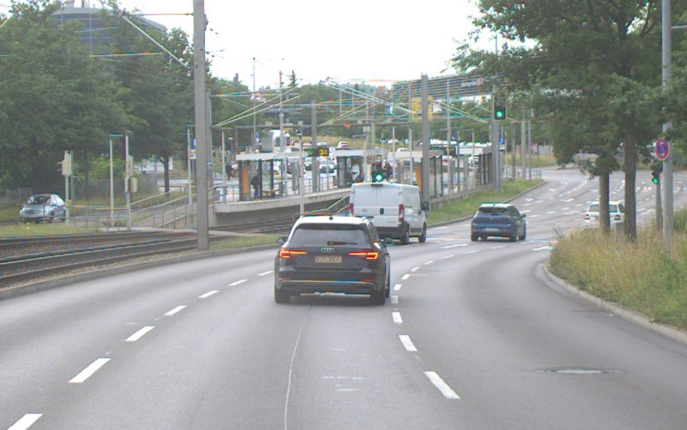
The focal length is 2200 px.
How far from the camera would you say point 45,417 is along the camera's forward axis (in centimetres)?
1593

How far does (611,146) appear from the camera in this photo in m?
64.2

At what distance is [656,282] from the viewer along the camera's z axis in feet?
109

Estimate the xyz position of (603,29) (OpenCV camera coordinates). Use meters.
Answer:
(5.50, -3.89, 46.72)

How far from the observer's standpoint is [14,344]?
77.1 feet

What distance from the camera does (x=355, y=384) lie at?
19.1 metres

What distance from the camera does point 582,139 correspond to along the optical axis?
63.4 meters

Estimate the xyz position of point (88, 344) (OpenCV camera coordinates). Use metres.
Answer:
(-2.77, 1.39, 23.78)

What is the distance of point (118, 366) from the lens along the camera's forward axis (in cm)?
2102

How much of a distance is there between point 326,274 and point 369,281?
671mm

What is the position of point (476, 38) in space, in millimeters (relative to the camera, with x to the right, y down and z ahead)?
(2888, -3804, 48042)

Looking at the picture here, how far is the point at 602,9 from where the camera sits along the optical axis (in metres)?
50.5

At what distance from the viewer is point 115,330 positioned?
1041 inches
